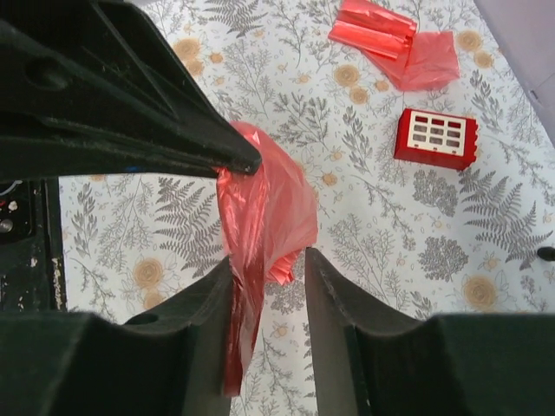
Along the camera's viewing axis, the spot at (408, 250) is 0.443 m out.
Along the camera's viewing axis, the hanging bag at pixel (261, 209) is 0.134 m out.
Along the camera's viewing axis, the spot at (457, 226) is 0.449 m out.
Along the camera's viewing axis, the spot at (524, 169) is 0.466 m out.
